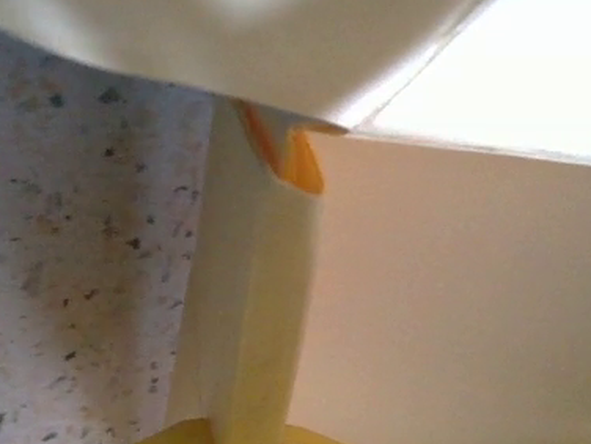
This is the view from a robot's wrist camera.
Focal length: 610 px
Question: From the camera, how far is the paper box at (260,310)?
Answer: 6.9 cm

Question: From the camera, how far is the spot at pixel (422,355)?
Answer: 12.9 cm

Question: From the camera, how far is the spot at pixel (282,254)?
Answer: 6.7 cm

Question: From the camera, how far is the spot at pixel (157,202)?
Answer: 10.3 cm

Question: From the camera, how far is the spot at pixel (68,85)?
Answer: 8.0 cm

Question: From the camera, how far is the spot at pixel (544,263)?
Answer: 12.9 cm

